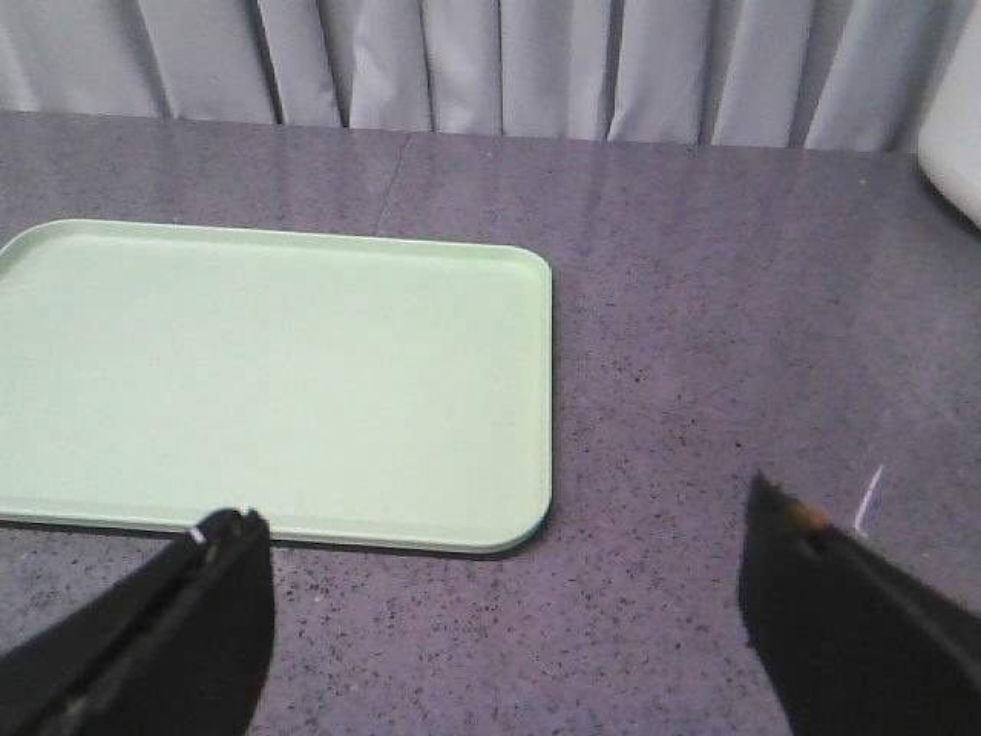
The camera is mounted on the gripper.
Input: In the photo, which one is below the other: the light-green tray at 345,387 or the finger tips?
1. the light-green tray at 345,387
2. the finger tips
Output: 2.
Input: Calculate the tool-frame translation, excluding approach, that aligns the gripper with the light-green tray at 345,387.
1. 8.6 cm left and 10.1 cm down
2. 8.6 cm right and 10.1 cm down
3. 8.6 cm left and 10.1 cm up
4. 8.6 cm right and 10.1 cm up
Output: 1.
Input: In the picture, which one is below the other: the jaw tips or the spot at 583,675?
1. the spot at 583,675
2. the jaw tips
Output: 1.
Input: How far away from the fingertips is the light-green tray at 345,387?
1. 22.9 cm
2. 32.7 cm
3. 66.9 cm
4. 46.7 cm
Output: 2.
